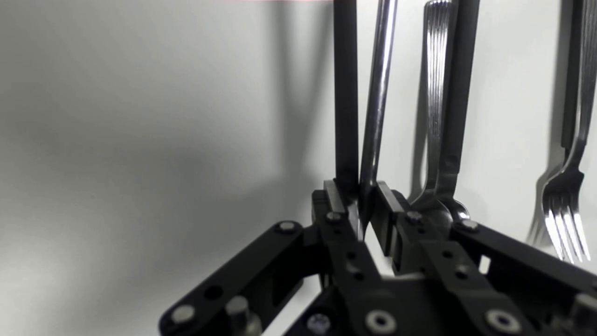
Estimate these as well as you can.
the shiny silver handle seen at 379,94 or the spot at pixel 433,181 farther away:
spot at pixel 433,181
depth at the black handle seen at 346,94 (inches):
6
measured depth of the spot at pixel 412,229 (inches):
5
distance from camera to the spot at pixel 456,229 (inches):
5
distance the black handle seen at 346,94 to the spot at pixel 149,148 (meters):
0.13
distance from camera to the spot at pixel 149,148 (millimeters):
205
